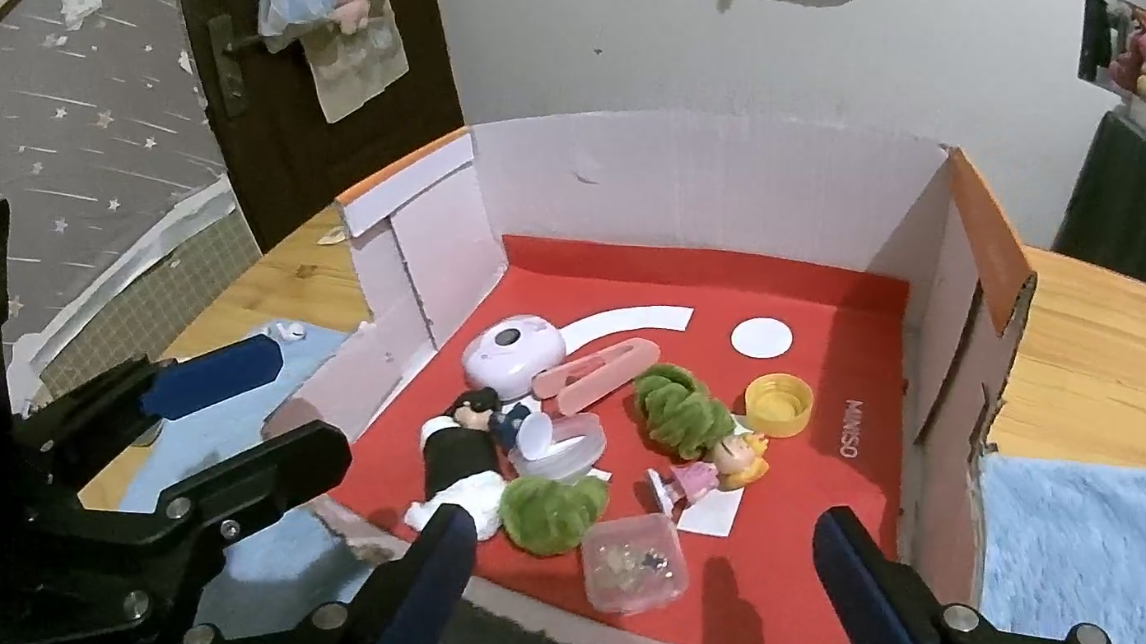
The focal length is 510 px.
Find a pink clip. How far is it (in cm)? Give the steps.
Position in the image: (597, 379)
Endpoints: (543, 401), (659, 347)
Size in the image = √((659 - 543)² + (401 - 347)²) = 128 px
Real size ≈ 6.3 cm
Depth = focal length × real size / size in the image = 510 × 6.3 / 128 = 25.1 cm
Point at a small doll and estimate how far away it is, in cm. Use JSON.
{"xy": [724, 470], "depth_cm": 18.9}
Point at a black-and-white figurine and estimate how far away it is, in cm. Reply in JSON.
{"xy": [457, 457], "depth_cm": 19.4}
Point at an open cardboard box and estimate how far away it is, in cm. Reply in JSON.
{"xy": [696, 182], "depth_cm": 25.8}
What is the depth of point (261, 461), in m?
0.092
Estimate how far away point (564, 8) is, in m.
1.091
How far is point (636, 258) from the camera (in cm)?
30.0
